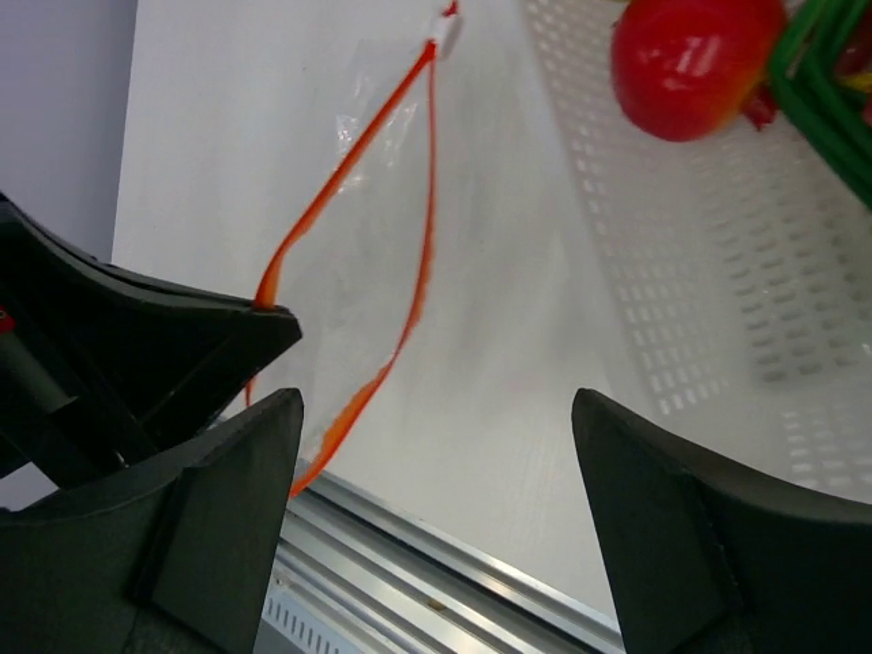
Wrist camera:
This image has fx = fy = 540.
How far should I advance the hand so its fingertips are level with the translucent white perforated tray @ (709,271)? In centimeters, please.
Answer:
12.9 cm.
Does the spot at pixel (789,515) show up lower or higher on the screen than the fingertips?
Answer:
Lower.
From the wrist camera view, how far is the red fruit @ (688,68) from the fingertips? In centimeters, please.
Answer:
19.5 cm.
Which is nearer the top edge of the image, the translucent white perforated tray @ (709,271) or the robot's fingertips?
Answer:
The translucent white perforated tray @ (709,271).
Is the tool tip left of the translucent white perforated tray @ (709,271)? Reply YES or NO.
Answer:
YES.
